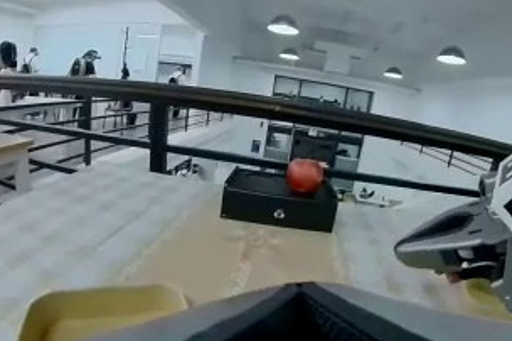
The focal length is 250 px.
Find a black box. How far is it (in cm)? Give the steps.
Location: (255, 196)
Opposite edges: (225, 191), (336, 208)
Apparent span = √((336 - 225)² + (208 - 191)²) = 112 px
Physical span ≈ 23.6 cm
Depth = focal length × physical span / apparent span = 250 × 23.6 / 112 = 52.7 cm
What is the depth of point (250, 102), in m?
0.860
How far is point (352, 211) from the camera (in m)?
0.674
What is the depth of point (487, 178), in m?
0.227
